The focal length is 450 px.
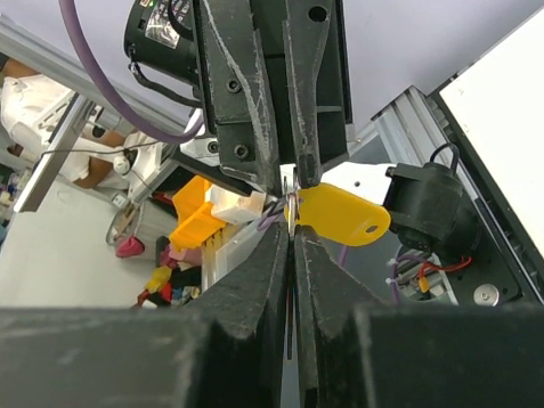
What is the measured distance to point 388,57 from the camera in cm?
68.1

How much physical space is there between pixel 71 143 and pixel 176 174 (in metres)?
0.582

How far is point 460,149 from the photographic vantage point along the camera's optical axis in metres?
0.613

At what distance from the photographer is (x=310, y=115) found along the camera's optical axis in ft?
0.487

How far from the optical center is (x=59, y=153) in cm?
85.0

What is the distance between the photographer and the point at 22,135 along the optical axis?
1.421m

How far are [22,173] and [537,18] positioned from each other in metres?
2.949

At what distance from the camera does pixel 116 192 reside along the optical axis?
2.929 meters

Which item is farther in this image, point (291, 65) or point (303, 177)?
point (291, 65)

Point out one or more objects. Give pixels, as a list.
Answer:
- yellow cap (340, 215)
- keyring (294, 203)

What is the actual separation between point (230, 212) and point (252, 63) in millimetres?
747

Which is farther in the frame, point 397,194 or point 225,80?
point 397,194

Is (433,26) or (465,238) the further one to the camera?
(433,26)

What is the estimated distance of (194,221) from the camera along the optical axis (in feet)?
3.221

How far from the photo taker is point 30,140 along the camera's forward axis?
4.694 ft

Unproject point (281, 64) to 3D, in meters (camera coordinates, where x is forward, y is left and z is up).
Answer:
(0.185, -0.004, 0.058)

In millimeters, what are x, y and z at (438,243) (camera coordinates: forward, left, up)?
(470, -177, -42)

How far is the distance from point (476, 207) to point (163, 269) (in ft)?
7.530
